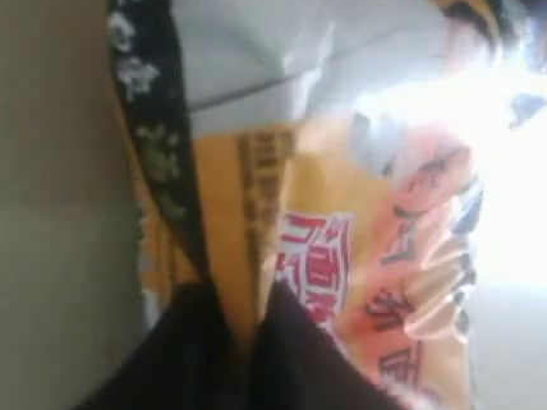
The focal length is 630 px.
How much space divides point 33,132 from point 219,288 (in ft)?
0.161

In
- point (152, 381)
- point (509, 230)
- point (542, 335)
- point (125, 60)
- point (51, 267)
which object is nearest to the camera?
point (152, 381)

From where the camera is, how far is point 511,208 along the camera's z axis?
0.326 meters

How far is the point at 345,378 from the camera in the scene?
0.086 meters

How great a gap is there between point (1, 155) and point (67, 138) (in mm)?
14

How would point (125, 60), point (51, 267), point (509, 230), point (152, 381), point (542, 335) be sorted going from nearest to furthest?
point (152, 381) < point (125, 60) < point (51, 267) < point (509, 230) < point (542, 335)

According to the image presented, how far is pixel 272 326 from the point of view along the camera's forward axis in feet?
0.331

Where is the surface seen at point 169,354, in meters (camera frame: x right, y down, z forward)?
(-0.015, 0.021, 0.089)

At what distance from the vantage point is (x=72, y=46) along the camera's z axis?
127 mm

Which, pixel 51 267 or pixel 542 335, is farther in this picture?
pixel 542 335

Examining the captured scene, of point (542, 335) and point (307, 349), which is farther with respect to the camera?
point (542, 335)

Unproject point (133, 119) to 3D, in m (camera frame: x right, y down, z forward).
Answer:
(-0.024, -0.015, 0.108)

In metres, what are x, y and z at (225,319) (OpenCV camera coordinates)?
(-0.008, 0.020, 0.108)

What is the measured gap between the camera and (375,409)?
7.8 cm

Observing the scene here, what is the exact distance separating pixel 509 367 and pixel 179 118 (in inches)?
11.46

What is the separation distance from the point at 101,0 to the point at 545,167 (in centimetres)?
29.6

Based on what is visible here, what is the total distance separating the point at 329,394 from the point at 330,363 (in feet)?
0.035

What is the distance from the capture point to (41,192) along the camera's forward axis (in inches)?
4.90

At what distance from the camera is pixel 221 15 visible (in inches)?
4.41

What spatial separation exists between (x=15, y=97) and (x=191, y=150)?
0.038 m

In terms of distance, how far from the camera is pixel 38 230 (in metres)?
0.125

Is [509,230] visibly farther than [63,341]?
Yes

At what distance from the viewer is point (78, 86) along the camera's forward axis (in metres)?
0.129
